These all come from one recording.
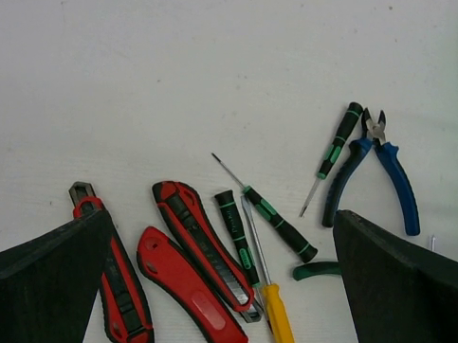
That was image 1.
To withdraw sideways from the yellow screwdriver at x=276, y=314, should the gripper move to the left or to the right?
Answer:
Left.
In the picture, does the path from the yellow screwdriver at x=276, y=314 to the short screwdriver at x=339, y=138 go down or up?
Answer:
Up.
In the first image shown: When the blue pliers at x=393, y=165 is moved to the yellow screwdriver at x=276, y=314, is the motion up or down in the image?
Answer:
Down.
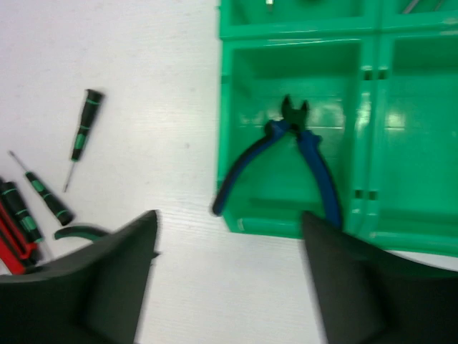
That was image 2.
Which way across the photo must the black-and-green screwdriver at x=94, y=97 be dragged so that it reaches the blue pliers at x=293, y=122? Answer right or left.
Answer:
Right.
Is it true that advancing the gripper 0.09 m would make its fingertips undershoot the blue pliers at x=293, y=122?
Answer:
Yep.
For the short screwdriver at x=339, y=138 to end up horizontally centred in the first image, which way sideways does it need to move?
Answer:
Left.
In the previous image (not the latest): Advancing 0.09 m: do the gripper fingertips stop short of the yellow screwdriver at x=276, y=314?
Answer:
Nope.
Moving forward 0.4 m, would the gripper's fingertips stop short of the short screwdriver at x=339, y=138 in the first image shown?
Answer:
Nope.
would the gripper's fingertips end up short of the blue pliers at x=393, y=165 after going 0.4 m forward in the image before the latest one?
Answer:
Nope.
